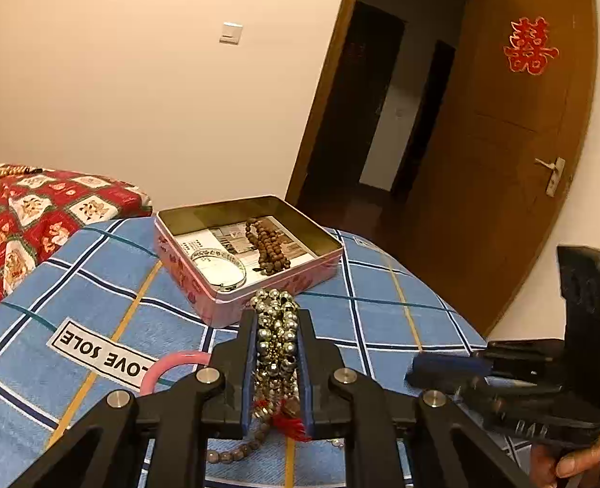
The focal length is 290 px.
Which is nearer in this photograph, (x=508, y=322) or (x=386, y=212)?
(x=508, y=322)

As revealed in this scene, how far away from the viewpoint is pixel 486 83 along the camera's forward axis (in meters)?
1.12

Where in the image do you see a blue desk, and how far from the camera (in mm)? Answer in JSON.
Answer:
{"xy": [369, 296], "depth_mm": 377}

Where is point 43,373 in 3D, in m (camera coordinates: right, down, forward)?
(-0.185, 0.097, 0.136)

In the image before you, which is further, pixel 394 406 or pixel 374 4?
pixel 374 4

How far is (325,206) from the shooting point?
2.68m

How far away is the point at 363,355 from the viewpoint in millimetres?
286

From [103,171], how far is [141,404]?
1.54 m

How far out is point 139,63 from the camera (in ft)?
3.27

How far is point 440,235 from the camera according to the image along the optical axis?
145.7 centimetres

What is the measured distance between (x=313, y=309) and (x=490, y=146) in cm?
131.0

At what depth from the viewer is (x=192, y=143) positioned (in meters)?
1.25

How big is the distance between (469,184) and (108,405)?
1551 millimetres

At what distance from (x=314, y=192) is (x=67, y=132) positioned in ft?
7.33

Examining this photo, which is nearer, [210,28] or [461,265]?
[210,28]

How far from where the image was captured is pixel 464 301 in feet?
3.97

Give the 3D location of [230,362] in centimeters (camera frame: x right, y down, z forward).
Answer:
(-2.2, 3.8, 8.7)

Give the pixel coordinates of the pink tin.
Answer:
(221, 290)

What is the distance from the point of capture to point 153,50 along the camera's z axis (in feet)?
3.23
